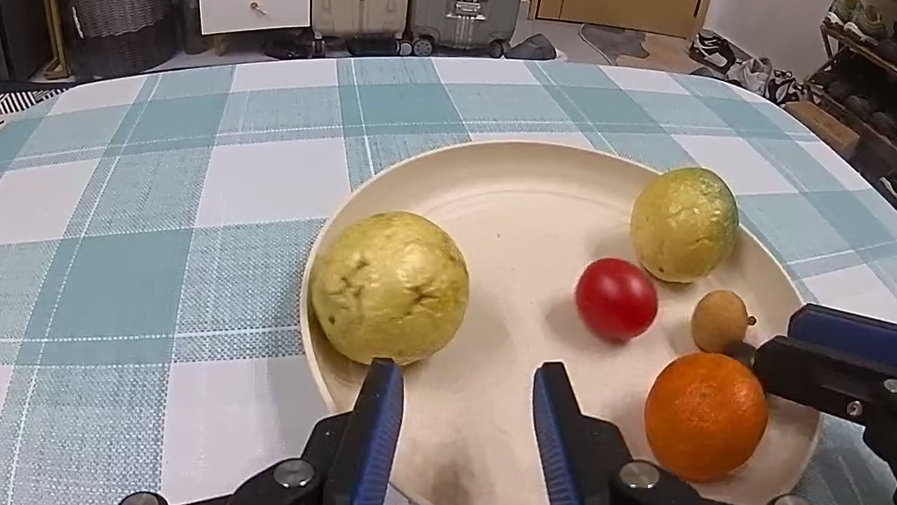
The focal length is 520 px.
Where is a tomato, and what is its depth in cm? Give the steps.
Position in the image: (615, 297)
Opposite edges: (594, 336), (637, 267)
Apparent size = sqrt((637 - 594)^2 + (336 - 267)^2) = 81 px
Real size ≈ 3.5 cm
Distance = focal length * real size / apparent size = 520 * 3.5 / 81 = 22.5 cm
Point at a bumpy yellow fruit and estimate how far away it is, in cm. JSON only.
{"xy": [389, 286], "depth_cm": 17.2}
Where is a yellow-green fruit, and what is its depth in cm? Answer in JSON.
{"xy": [685, 223], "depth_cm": 23.2}
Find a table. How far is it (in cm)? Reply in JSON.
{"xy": [103, 260], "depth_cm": 22.5}
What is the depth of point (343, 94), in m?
0.380
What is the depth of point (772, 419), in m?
0.188
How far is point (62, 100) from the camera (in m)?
0.340
